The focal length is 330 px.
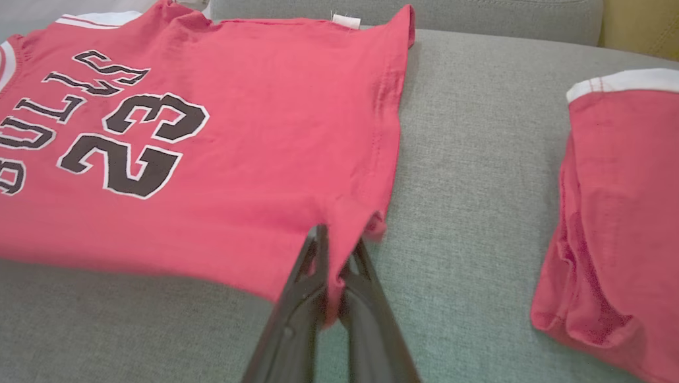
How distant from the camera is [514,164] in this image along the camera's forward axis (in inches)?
8.27

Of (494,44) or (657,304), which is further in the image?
(494,44)

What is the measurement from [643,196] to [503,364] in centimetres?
10.2

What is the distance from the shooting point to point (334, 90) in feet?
0.802

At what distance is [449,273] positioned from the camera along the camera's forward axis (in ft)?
0.564

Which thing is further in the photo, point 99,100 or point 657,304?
point 99,100

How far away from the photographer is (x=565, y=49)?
30.4 cm

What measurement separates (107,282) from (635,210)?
0.271m

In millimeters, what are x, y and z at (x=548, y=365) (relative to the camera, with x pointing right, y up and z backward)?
(98, -82, -149)

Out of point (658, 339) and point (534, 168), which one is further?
point (534, 168)

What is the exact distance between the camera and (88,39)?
0.291 metres

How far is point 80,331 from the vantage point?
16.1 centimetres

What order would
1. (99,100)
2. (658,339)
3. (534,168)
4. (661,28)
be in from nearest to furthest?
(658,339) < (534,168) < (99,100) < (661,28)

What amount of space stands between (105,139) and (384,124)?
19.1 cm

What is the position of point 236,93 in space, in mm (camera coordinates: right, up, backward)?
(-78, 74, -247)

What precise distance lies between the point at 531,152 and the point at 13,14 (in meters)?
1.735

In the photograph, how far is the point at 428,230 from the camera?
18.6 cm

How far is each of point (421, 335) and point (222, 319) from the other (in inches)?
3.97

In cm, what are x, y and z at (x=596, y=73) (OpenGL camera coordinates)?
(21.3, 9.8, -27.4)

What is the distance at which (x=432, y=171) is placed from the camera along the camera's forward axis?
8.17 inches

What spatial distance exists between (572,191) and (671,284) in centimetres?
5.5

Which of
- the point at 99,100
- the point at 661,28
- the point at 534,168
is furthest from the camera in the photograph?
the point at 661,28

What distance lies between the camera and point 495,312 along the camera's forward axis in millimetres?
161
